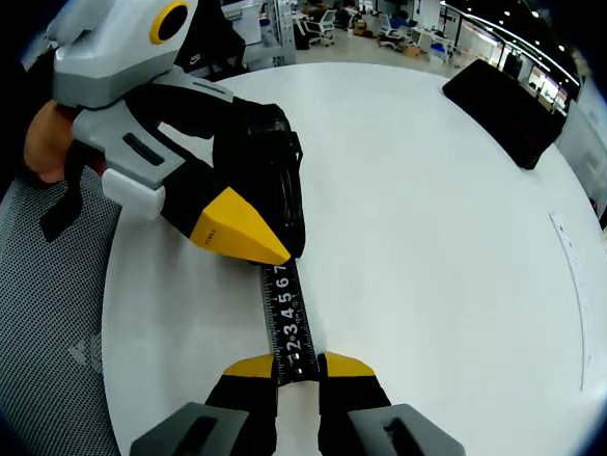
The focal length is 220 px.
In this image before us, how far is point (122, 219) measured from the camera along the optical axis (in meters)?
0.19

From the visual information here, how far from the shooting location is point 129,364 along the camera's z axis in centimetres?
11.4

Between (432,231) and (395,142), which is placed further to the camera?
(395,142)

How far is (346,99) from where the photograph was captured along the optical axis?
0.29 meters

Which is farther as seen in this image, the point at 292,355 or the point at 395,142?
the point at 395,142

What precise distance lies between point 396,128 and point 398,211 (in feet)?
0.43

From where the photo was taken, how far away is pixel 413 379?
0.354ft

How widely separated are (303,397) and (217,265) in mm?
115

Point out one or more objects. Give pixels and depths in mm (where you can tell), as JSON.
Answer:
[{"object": "tape measure", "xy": [268, 163]}, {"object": "blade", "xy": [284, 318], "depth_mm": 109}]

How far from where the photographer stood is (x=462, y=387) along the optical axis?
96mm

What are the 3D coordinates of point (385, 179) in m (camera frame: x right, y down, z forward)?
(0.076, -0.046, 0.191)

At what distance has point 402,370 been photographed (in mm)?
113

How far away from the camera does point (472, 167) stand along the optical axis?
0.648 ft

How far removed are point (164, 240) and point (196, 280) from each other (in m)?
0.06

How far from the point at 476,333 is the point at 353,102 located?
0.32 m

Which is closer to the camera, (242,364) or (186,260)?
(242,364)

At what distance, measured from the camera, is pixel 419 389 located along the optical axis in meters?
0.10

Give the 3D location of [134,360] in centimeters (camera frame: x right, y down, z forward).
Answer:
(-14.2, 10.7, 11.7)
